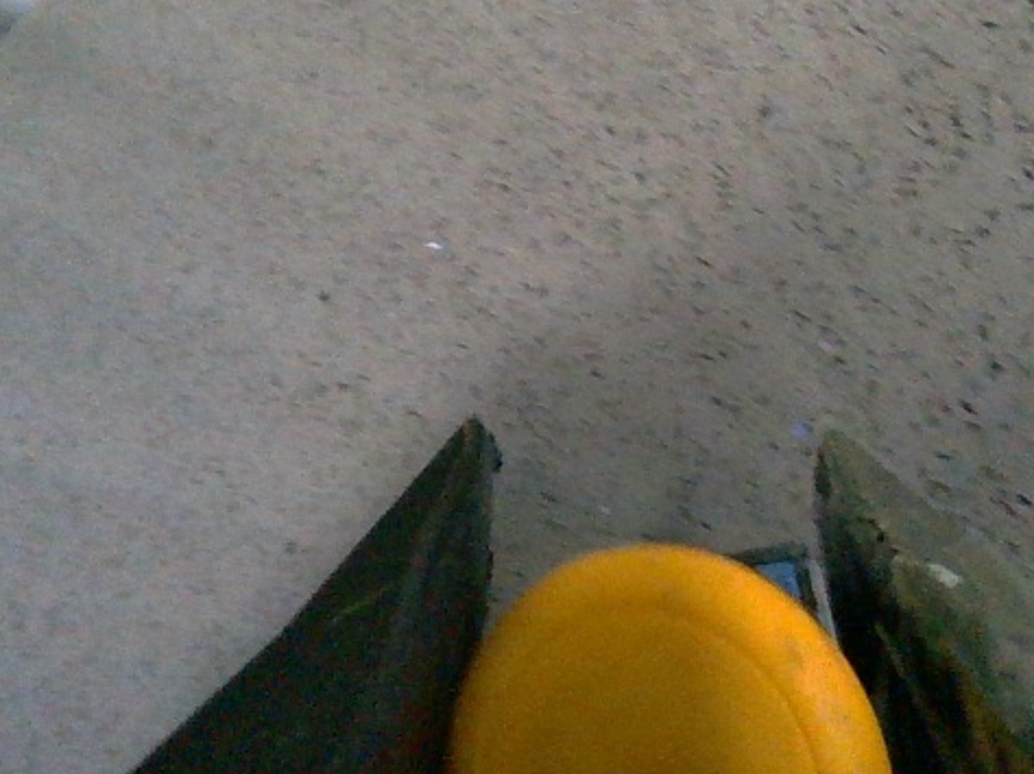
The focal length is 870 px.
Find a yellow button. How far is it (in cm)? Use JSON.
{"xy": [668, 668], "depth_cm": 6.7}
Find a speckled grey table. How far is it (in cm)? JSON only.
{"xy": [788, 62], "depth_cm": 18.5}
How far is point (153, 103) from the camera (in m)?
0.321
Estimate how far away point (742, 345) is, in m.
0.161
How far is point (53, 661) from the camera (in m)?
0.213
